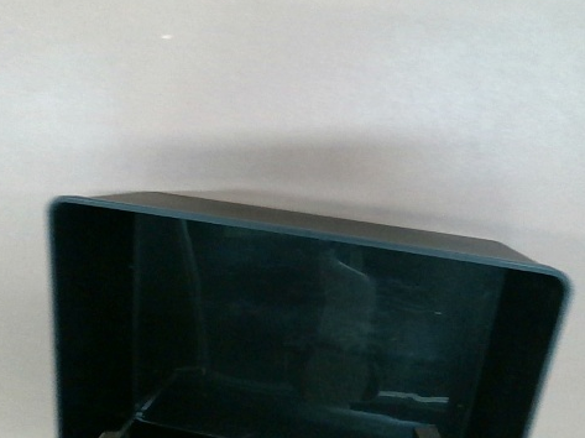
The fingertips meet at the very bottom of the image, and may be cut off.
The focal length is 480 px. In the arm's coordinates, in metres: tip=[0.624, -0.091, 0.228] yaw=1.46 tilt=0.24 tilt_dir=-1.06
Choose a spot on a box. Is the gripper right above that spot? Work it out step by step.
Box: at (273, 348)
Where the gripper would land: (343, 262)
Offset right in the image ≈ -0.061 m
Offset up in the image ≈ -0.081 m
Image right, in the arm's axes = (cos(yaw), sin(yaw)) = (cos(1.46), sin(1.46)) = (0.111, 0.994)
Image up, in the arm's axes = (-sin(yaw), cos(yaw)) = (-0.994, 0.111)
Move = offset right · image right + offset up · image up = -0.061 · (0.111, 0.994) + (-0.081) · (-0.994, 0.111) = (0.074, -0.070) m
Target = tip + move = (0.624, -0.091) + (0.074, -0.070) = (0.698, -0.161) m
Distance to move = √(0.074² + (-0.070)²) = 0.102 m
Lined up (within 0.02 m)? 0.102 ≥ 0.02, so no
